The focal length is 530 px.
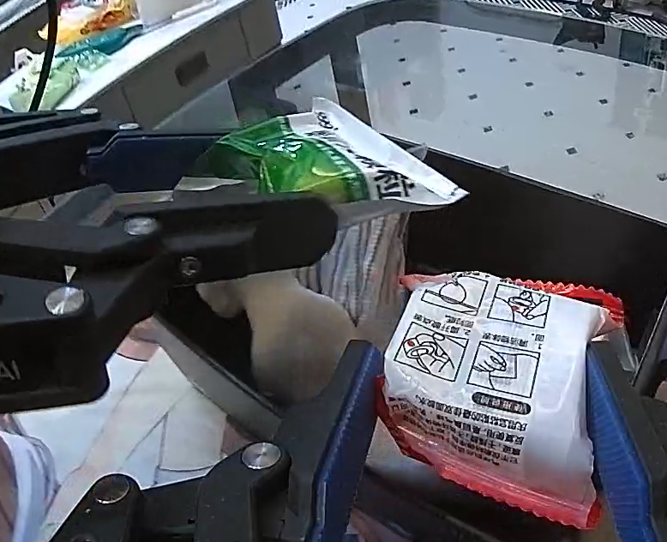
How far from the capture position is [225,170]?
0.481 feet

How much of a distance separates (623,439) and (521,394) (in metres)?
0.027

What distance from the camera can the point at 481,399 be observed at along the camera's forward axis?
102 millimetres

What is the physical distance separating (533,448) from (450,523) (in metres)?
0.038

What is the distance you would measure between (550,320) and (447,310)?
25 millimetres

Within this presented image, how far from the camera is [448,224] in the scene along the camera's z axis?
0.735ft

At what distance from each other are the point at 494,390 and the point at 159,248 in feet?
0.248

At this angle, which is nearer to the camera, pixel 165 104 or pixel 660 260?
pixel 660 260

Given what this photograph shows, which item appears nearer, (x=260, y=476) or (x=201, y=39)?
(x=260, y=476)

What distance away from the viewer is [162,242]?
0.109m

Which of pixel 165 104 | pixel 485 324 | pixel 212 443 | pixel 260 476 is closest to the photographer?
pixel 260 476

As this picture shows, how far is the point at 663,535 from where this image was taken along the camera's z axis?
0.056 meters

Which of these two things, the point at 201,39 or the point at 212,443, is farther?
the point at 201,39

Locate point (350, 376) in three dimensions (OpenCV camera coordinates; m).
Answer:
(0.003, 0.021, 0.105)

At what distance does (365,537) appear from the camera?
0.186m

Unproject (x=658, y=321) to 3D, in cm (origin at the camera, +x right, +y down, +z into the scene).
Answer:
(9.4, 1.7, 13.3)

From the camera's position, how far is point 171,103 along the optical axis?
994mm

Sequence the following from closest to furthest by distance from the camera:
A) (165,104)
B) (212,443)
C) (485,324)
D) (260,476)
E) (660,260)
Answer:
(260,476) → (485,324) → (660,260) → (212,443) → (165,104)

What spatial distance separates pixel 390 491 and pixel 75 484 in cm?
18.5

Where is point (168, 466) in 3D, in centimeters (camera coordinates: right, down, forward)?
(-8.1, 9.0, 22.7)

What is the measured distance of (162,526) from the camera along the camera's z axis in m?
0.075

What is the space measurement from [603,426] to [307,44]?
53.2 cm

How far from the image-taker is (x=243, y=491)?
76mm
